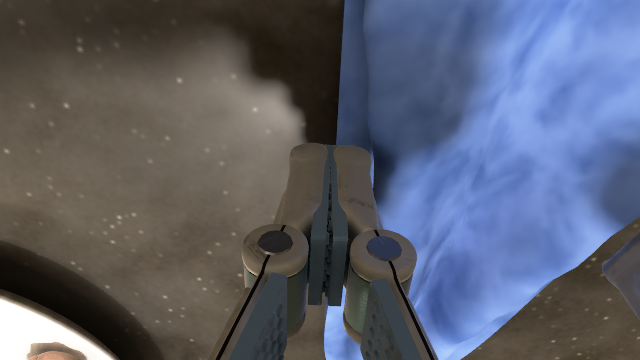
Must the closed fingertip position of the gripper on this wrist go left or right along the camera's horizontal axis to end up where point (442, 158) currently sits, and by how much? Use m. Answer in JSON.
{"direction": "right", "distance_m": 0.037}

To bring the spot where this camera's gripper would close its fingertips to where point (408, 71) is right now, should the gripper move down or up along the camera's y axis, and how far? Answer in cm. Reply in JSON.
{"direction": "up", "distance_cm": 3.8}

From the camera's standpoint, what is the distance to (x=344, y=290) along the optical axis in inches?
8.16

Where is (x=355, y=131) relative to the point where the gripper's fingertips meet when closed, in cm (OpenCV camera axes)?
(1.0, -2.4, 2.7)

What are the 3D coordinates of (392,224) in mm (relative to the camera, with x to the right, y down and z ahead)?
(25, 15, 154)

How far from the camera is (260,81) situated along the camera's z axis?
0.16 m

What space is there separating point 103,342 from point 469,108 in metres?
0.22

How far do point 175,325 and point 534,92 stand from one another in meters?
0.20

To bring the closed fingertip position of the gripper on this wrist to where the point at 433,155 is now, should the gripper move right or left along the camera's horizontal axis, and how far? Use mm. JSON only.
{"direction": "right", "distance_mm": 34}

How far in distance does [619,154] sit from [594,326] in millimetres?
125

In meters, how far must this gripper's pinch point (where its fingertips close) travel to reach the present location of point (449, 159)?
0.04

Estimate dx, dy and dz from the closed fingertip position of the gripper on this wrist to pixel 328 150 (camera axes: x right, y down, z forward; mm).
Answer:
(0, -15, 1)

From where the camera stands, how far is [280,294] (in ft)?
0.30

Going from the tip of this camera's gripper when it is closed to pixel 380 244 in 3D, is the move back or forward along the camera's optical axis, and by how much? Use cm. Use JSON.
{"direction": "back", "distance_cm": 3.5}

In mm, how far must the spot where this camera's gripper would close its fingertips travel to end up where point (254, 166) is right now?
51

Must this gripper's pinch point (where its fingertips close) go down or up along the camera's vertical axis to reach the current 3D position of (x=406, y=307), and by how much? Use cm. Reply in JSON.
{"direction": "down", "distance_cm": 1.9}

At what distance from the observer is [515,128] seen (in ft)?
0.52

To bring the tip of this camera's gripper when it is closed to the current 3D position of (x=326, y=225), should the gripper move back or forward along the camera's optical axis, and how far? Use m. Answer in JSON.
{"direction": "back", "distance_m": 0.028}

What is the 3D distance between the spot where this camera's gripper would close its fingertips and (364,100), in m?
0.04

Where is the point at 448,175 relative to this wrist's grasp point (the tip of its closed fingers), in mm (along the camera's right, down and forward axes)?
(41, -8, 16)
